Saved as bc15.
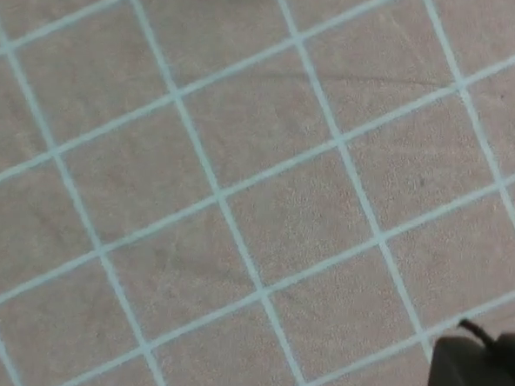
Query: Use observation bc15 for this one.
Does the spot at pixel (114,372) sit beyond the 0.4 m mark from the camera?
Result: no
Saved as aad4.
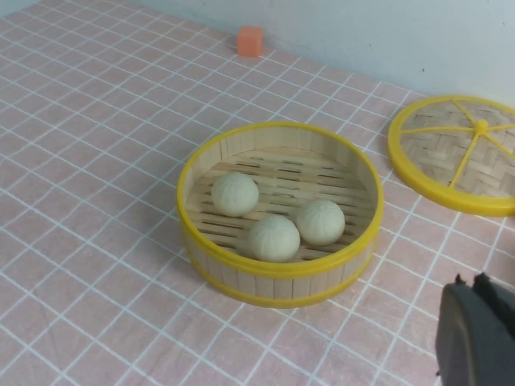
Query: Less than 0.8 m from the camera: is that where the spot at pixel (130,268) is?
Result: yes
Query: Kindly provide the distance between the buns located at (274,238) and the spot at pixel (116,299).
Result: 0.185 m
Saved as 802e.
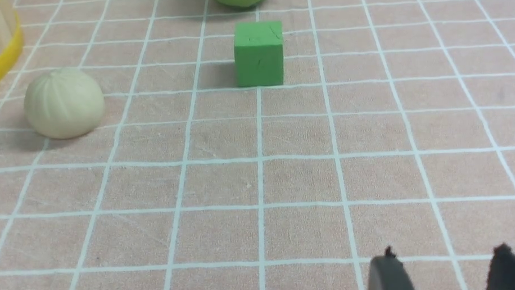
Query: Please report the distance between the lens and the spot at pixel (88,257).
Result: 0.276 m
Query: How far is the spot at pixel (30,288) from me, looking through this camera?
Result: 0.262 m
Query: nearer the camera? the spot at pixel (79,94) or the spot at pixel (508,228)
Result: the spot at pixel (508,228)
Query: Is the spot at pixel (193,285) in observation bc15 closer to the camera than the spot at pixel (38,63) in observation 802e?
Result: yes
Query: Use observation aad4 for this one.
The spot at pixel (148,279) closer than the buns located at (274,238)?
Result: no
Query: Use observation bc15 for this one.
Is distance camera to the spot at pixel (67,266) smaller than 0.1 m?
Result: no
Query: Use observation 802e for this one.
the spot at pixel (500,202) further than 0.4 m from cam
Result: no
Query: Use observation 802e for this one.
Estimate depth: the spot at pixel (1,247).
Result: 0.284 m
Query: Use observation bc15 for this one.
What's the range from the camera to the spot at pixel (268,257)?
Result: 0.297 m
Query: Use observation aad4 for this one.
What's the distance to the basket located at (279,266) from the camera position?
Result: 0.443 m
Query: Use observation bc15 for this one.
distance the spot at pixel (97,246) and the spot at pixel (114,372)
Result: 0.048 m
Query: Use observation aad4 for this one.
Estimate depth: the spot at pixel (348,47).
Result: 0.790 m
